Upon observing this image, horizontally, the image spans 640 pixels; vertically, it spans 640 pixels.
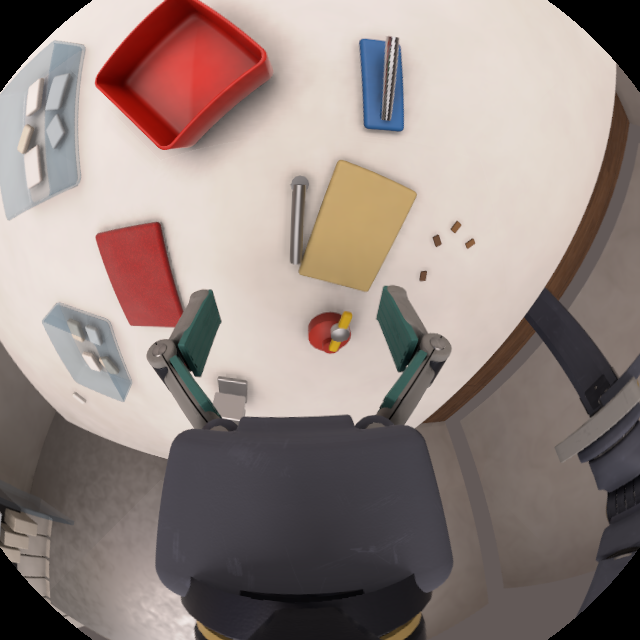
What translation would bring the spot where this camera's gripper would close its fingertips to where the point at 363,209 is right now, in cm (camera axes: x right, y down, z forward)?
(5.2, -8.8, 5.7)

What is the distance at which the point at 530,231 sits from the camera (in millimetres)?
209

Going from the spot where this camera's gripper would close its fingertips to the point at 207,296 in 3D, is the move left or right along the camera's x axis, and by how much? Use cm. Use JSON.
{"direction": "left", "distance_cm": 4.8}

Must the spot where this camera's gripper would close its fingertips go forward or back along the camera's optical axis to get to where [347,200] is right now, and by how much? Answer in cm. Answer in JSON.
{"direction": "forward", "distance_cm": 5.1}

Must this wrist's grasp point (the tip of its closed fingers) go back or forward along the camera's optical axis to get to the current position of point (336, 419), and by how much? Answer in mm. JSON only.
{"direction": "back", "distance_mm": 74}

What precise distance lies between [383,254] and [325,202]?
0.078 m

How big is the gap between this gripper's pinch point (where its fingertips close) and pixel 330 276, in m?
0.110

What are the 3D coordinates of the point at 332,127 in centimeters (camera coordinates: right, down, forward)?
(1.0, -15.8, 14.9)

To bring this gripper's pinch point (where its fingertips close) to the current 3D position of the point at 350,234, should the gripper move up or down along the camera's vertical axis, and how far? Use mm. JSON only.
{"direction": "up", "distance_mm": 69}

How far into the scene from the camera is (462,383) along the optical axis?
432 millimetres

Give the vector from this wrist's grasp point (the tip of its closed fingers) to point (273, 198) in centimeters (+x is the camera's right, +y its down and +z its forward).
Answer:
(-2.8, -9.8, 5.3)

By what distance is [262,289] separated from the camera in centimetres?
25.1

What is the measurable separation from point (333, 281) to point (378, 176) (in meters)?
0.114

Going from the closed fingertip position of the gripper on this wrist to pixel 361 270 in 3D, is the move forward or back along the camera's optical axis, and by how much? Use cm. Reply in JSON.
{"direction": "forward", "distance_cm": 10.0}

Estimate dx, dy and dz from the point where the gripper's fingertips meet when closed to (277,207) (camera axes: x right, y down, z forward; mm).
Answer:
(-25, -91, 59)

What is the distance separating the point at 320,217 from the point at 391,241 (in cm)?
7.3

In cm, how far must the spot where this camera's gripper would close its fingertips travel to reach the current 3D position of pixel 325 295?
13.0

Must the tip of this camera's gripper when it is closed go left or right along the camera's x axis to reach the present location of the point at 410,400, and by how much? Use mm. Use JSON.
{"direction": "right", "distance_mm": 47}

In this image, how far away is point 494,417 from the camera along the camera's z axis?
6.932ft

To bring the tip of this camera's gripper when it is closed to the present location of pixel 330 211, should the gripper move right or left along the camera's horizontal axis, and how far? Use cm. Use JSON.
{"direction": "right", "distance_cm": 2.2}
